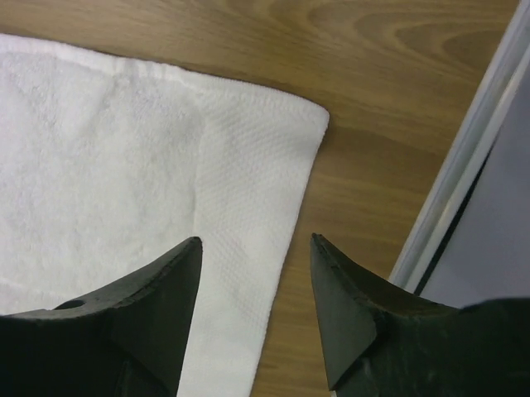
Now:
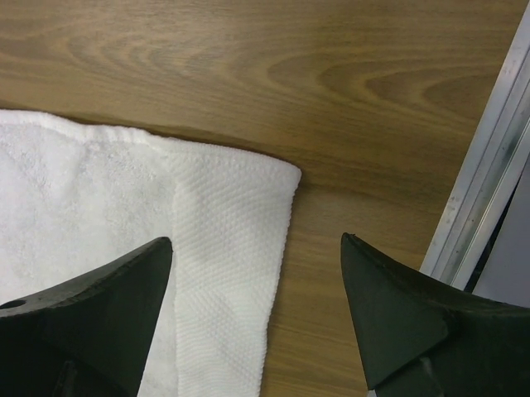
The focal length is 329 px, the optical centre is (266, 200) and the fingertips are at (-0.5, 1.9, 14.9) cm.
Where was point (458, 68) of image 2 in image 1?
[474, 23]
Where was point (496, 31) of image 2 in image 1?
out of view
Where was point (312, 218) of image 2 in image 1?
[334, 160]
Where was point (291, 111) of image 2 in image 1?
[326, 55]
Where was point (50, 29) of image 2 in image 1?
out of view
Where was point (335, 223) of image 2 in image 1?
[354, 165]
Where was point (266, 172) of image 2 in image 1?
[299, 113]
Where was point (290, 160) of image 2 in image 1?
[320, 103]
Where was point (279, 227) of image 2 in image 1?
[303, 168]
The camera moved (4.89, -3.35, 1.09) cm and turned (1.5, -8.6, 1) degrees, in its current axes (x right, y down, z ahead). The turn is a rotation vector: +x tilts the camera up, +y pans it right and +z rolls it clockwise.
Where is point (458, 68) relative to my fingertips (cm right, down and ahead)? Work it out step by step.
Same point in image 1: (474, 23)
Lens distortion: small
With the camera's turn undone = (474, 23) rotated by (-1.5, 8.6, -1) degrees = (543, 10)
Parallax in x = 543 - 458 = 85 px
Pixels from centre = 543 - 266 = 277 px
Depth = (focal length × move right - pixels from centre × move ahead) / parallax = (329 × 4.89 - 277 × 1.09) / 85 = (1608.81 - 301.93) / 85 = 1306.88 / 85 = 15.4 cm
Right of the camera ≈ 9.1 cm
Down from the camera ≈ -6.3 cm
Offset = (right, down, depth) - fingertips = (9.1, -6.3, 15.4) - (-0.5, 1.9, 14.9) = (9.6, -8.2, 0.5) cm
Is that point where the fingertips would close? no
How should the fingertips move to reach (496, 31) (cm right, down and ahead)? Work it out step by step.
Same point in image 1: out of view, so can't triangulate
Depth ≈ 14.3 cm
Right of the camera ≈ 10.2 cm
Down from the camera ≈ -7.5 cm
Offset = (right, down, depth) - fingertips = (10.2, -7.5, 14.3) - (-0.5, 1.9, 14.9) = (10.7, -9.4, -0.6) cm
Is that point where the fingertips would close? no
